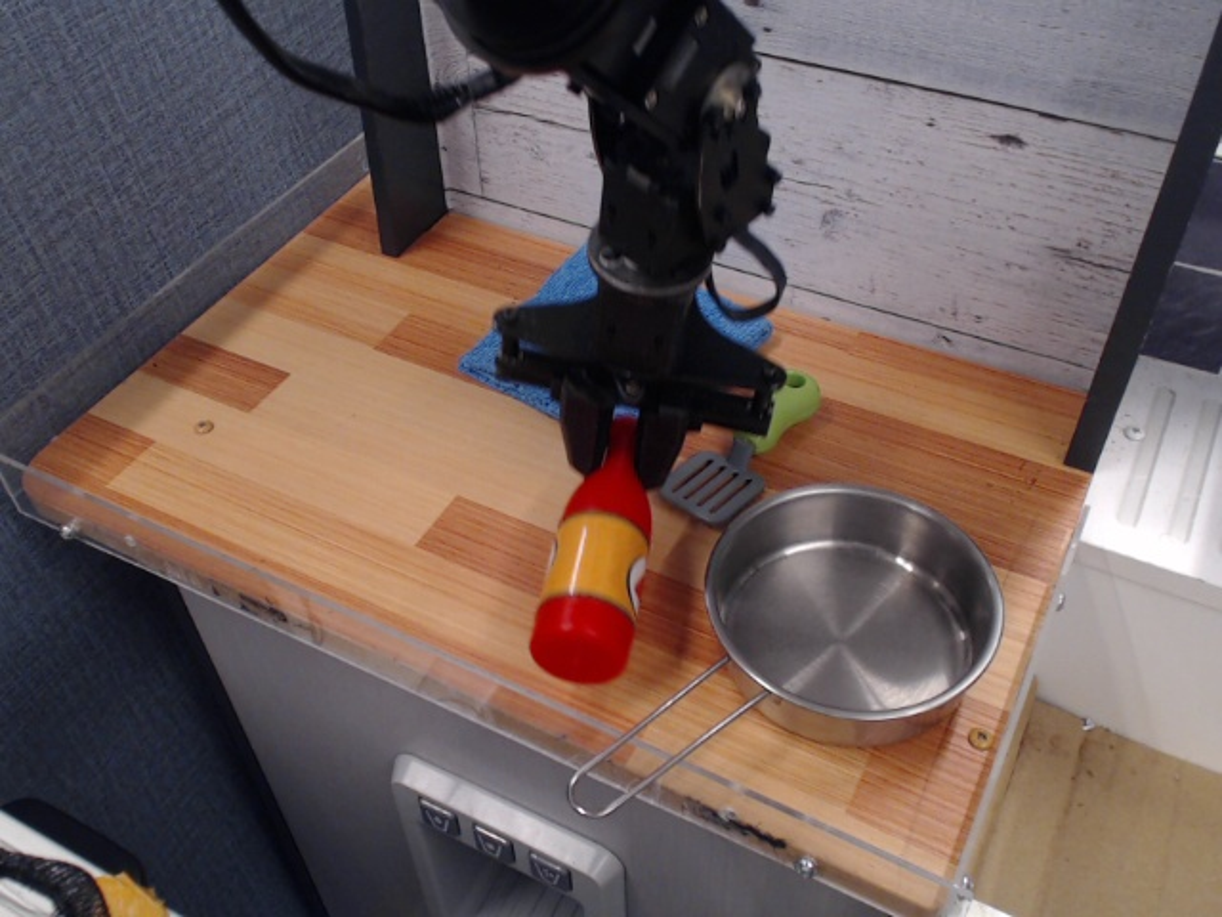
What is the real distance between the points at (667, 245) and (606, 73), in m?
0.09
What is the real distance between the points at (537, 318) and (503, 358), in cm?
2.2
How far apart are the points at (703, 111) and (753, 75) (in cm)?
2.1
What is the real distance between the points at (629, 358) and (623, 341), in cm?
0.8
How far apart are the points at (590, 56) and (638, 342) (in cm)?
15.4
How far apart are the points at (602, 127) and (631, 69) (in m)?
0.07
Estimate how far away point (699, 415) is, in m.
0.42
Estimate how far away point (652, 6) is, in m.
0.27
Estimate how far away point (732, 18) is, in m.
0.28
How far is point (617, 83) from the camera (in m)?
0.27
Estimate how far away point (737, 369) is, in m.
0.40
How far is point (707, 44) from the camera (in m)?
0.28
